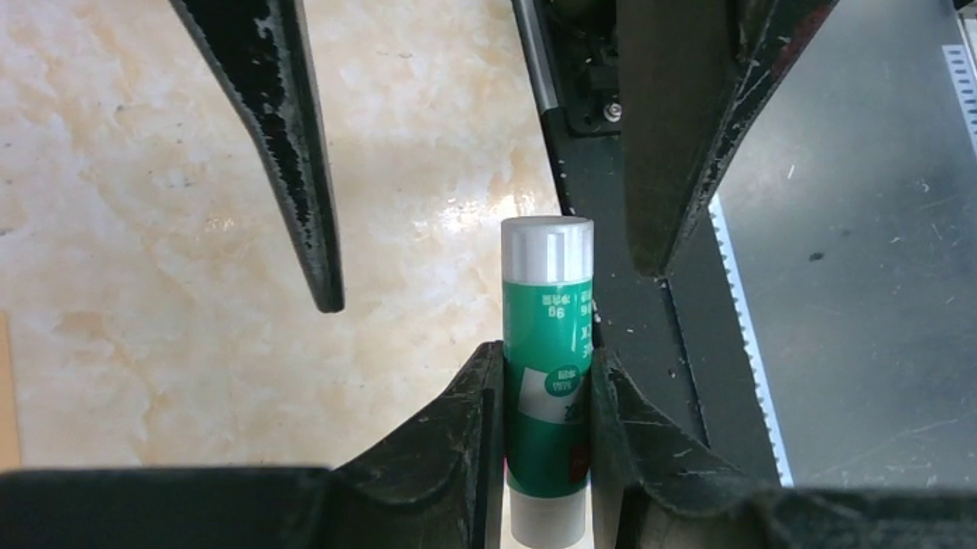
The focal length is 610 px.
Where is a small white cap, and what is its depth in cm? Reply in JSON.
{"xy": [546, 518], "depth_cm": 13.2}
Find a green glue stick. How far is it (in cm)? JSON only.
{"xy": [546, 240], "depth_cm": 11.9}
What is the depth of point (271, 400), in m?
0.33
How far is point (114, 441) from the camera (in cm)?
29.5
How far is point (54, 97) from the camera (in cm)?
31.4
